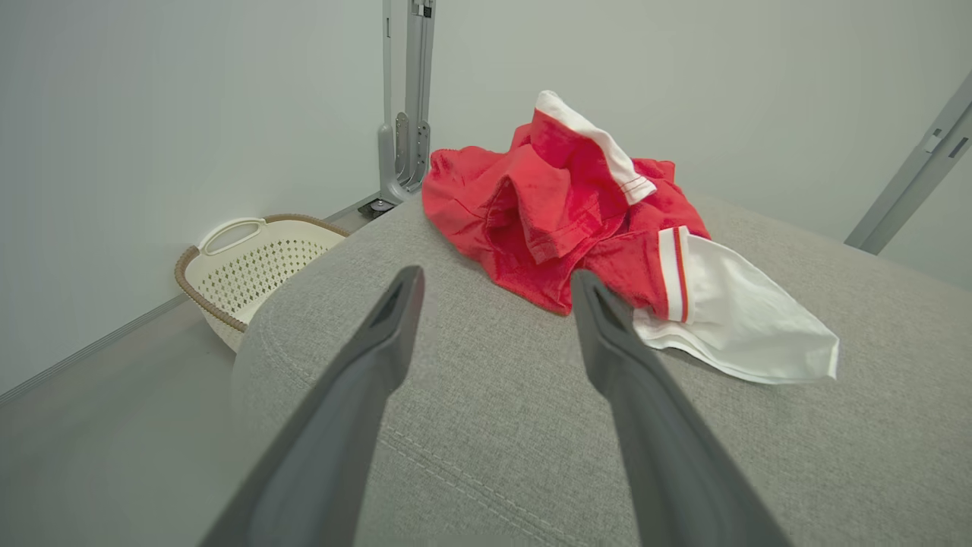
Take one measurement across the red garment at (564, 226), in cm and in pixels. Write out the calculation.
Physical size ≈ 13.3 cm
Endpoints: (523, 296), (614, 142)
Size in pixels = sqrt((614 - 523)^2 + (296 - 142)^2) = 179 px
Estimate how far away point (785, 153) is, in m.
0.63
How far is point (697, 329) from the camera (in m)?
0.23
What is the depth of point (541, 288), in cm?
25.8
